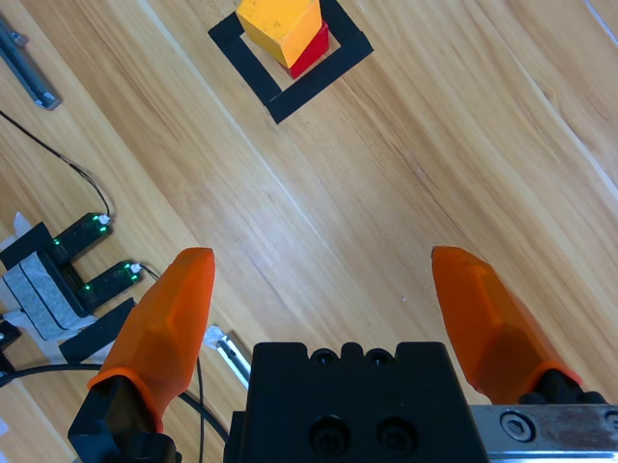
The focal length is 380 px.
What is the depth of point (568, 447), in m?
0.07
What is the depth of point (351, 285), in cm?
33.0
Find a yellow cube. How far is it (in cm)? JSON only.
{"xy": [282, 26], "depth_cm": 24.3}
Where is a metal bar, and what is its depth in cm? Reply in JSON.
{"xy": [15, 58], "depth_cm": 32.7}
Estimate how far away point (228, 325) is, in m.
0.34
